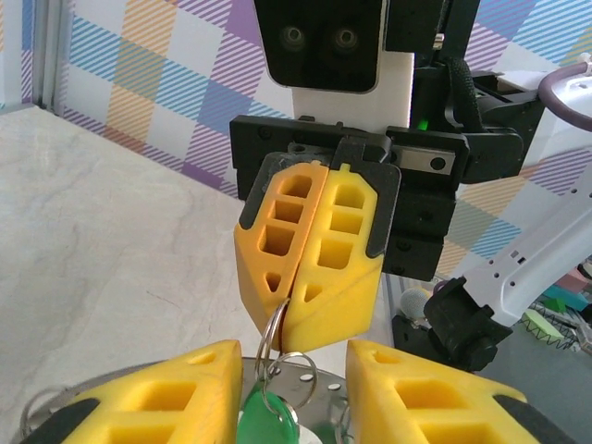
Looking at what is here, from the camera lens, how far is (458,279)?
44.8 centimetres

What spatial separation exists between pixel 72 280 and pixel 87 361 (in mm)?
103

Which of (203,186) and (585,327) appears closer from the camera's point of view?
(203,186)

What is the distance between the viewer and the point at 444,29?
19.8 centimetres

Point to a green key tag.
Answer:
(267, 415)

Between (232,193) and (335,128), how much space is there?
0.63 m

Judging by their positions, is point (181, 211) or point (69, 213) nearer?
point (69, 213)

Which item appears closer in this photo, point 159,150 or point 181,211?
point 181,211

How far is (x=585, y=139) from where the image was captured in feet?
0.88

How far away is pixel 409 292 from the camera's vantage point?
633 mm

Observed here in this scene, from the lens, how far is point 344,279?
0.351 feet

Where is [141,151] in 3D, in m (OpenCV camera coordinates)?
(-0.311, -0.150, 0.756)

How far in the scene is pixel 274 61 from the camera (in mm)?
136

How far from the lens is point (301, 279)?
0.11 m

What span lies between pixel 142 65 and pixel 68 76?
15.9cm

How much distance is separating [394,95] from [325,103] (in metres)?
0.03

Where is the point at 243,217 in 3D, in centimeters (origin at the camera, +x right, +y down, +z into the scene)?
(-1.6, -0.2, 12.3)

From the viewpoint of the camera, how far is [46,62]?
0.67m
